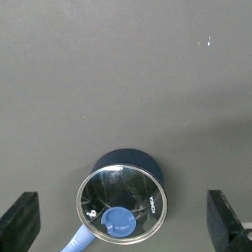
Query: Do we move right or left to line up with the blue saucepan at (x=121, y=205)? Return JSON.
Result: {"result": "left"}
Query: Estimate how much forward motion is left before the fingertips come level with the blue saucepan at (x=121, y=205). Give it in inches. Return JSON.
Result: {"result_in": 13.8}
